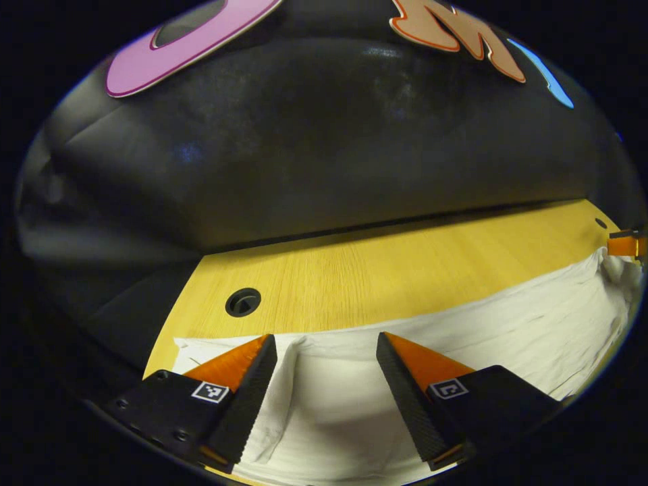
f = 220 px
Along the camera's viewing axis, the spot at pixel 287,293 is 265 mm out.
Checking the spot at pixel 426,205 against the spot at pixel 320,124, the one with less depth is the spot at pixel 320,124.
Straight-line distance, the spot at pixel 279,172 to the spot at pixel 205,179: 93 mm.
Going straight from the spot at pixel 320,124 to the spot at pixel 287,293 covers 229 mm.
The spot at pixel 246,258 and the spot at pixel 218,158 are 188 mm apart.
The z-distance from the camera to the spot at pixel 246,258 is 333 mm.
